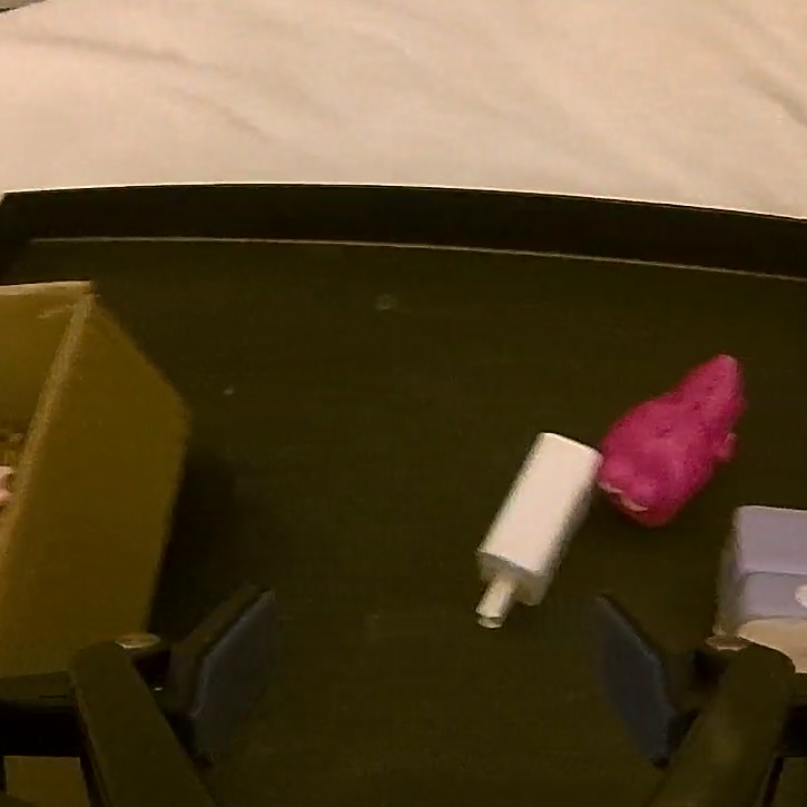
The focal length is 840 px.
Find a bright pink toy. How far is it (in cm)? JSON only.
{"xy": [660, 455], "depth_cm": 26.5}
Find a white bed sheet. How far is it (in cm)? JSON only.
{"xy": [598, 58], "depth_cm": 42.7}
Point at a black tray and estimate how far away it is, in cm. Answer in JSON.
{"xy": [368, 355], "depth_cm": 34.6}
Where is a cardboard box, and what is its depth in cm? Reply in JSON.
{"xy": [48, 576], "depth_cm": 21.7}
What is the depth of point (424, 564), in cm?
29.5
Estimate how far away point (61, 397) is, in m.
0.231
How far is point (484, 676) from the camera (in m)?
0.271
